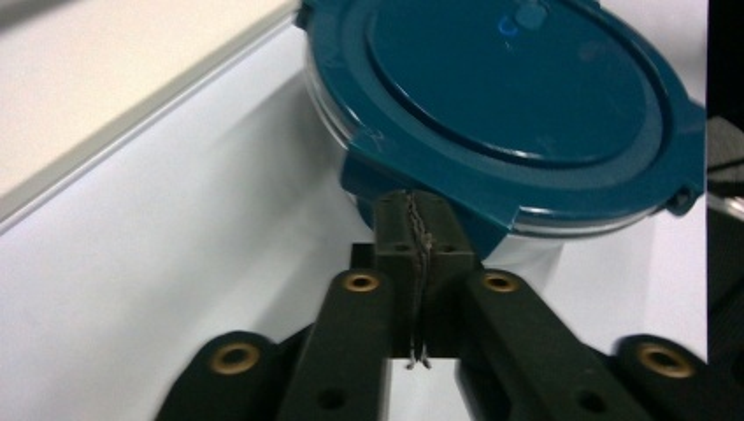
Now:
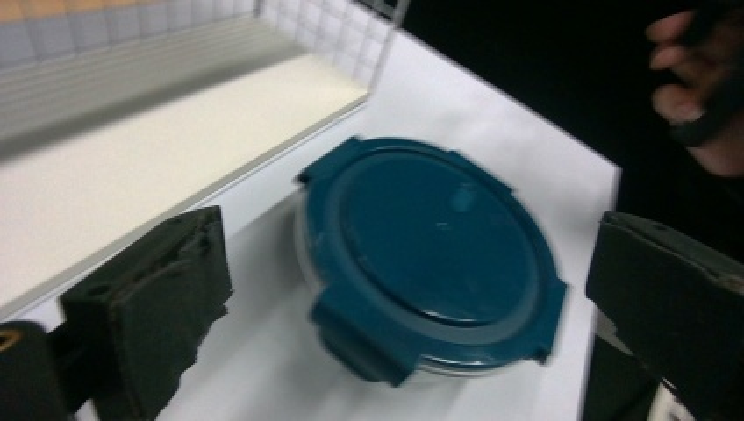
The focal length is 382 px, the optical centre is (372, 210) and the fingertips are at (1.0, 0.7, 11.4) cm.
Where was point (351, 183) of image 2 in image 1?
[372, 7]
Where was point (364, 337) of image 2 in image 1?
[424, 192]
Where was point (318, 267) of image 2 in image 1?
[343, 110]
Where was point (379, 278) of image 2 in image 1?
[431, 115]
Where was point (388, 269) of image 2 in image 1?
[443, 102]
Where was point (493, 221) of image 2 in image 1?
[579, 38]
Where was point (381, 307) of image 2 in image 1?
[442, 152]
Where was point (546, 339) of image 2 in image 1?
[693, 174]
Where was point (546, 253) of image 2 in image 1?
[664, 70]
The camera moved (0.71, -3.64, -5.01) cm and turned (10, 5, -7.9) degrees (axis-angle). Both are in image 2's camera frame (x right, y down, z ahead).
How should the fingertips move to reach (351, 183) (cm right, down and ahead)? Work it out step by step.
Same point in image 1: (372, 7)
Lens distortion: small
With the camera's turn undone = (372, 7) rotated by (-10, -5, 7.9) degrees = (361, 85)
Disparity in y = 85 - 183 = -98 px
Pixels from centre = 85 - 210 = -125 px
Depth = (focal length · move down - pixels from centre · move ahead) / disparity = (382 · (-3.64) - (-125) · (-5.01)) / (-98) = (-1390.48 - 626.25) / (-98) = -2016.73 / (-98) = 20.6 cm
Right of the camera = (x - centre x) · depth / focal length = (351 - 372) · 20.6 / 382 = -1.1 cm
Down from the camera = (y - centre y) · depth / focal length = (183 - 210) · 20.6 / 382 = -1.5 cm
From the fingertips = (right, down, depth) - fingertips = (-1.1, -1.5, 20.6) - (1.0, 0.7, 11.4) = (-2.1, -2.2, 9.2) cm
If I closed now, would that point be between the fingertips? no
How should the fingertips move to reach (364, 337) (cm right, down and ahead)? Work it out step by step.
Same point in image 1: (424, 192)
Lens distortion: small
With the camera's turn undone = (424, 192) rotated by (-10, -5, 7.9) degrees = (388, 264)
Disparity in y = 264 - 337 = -73 px
Pixels from centre = 264 - 210 = 54 px
Depth = (focal length · move down - pixels from centre · move ahead) / disparity = (382 · (-3.64) - 54 · (-5.01)) / (-73) = (-1390.48 - (-270.54)) / (-73) = -1119.94 / (-73) = 15.3 cm
Right of the camera = (x - centre x) · depth / focal length = (364 - 372) · 15.3 / 382 = -0.3 cm
Down from the camera = (y - centre y) · depth / focal length = (337 - 210) · 15.3 / 382 = 5.1 cm
From the fingertips = (right, down, depth) - fingertips = (-0.3, 5.1, 15.3) - (1.0, 0.7, 11.4) = (-1.3, 4.4, 3.9) cm
If I closed now, would that point be between the fingertips? no
